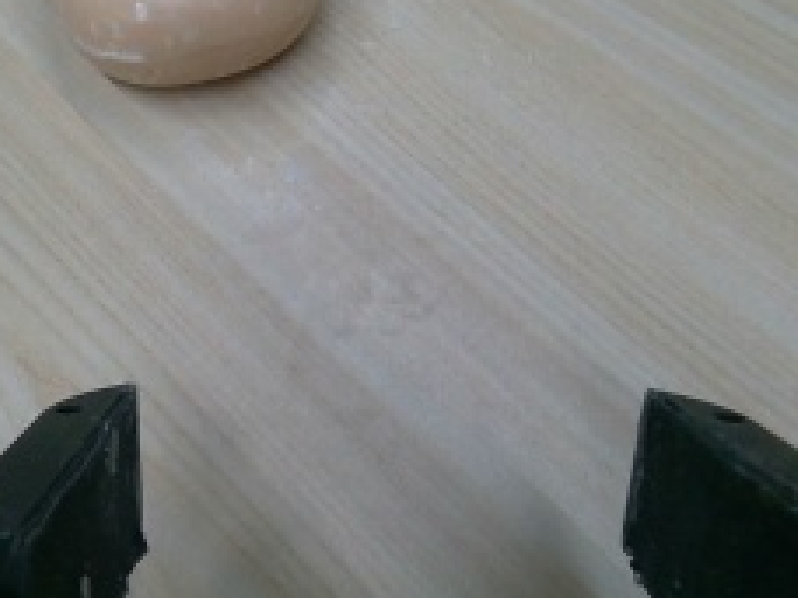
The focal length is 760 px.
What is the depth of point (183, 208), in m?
0.141
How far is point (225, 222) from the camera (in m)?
0.140
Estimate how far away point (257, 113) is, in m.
0.149
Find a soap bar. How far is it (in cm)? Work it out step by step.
Position in the image: (183, 15)
Endpoints: (68, 22), (309, 22)
Size in the image = 309 − 68 = 241 px
Actual size ≈ 4.4 cm
Depth = focal length × actual size ÷ size in the image = 760 × 4.4 ÷ 241 = 13.9 cm
